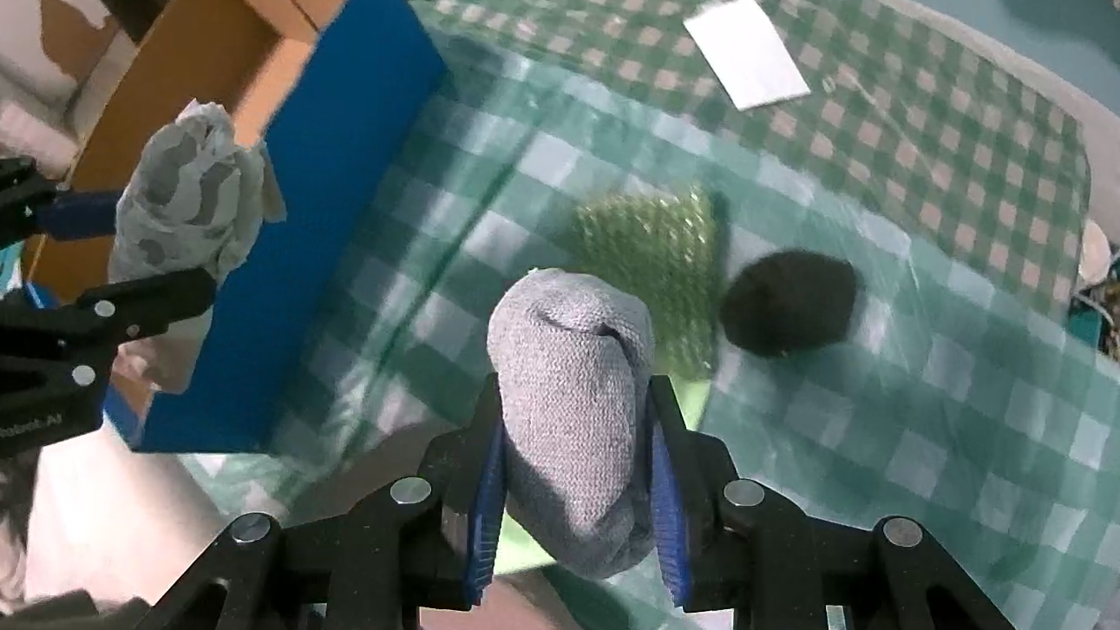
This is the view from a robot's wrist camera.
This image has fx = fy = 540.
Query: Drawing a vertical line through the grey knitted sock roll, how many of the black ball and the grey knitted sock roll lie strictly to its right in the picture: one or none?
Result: one
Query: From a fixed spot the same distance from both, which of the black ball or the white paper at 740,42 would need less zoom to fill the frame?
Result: the white paper
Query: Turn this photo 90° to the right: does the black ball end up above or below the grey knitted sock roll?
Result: below
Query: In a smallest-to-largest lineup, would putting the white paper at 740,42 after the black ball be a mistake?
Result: no
